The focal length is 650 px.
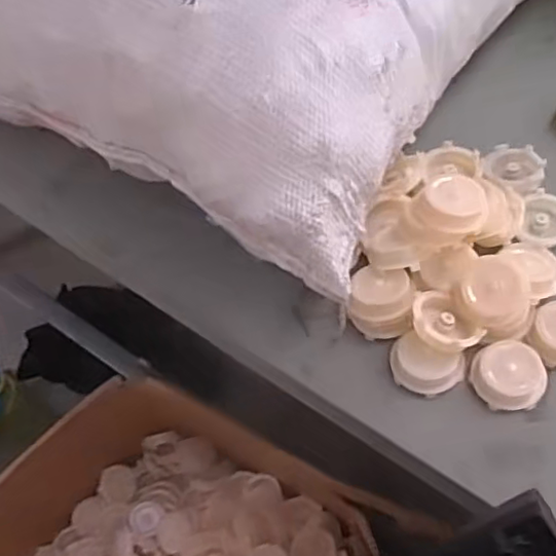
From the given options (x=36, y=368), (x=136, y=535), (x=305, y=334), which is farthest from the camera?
(x=36, y=368)

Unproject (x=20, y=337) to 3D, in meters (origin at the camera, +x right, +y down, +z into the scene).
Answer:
(-0.451, 0.109, 1.224)

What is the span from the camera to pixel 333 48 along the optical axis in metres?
0.471

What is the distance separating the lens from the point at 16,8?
0.524m

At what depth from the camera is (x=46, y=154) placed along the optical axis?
2.163ft

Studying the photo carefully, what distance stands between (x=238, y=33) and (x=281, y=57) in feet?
0.103

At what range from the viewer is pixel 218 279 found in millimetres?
581

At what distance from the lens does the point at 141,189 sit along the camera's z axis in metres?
0.596

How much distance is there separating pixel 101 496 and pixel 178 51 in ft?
2.434

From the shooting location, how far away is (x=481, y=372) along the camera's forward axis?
0.486 meters

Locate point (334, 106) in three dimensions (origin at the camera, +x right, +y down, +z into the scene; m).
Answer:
(0.042, -0.121, 0.469)

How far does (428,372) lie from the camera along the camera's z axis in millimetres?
497

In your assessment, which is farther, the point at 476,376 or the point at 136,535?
the point at 136,535

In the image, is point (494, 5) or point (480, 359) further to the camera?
point (494, 5)

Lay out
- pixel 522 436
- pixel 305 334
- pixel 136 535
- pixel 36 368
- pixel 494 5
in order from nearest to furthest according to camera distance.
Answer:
pixel 522 436
pixel 305 334
pixel 494 5
pixel 136 535
pixel 36 368

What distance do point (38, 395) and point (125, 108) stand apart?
2.978ft

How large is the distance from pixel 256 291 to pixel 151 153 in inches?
5.48

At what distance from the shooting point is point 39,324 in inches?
48.48

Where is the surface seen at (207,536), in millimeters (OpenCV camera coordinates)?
(-94, 353, 886)

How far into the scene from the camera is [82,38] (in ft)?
1.621

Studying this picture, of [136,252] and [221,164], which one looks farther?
[136,252]

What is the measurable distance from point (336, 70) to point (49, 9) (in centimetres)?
21.2

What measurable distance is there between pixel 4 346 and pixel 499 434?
981mm
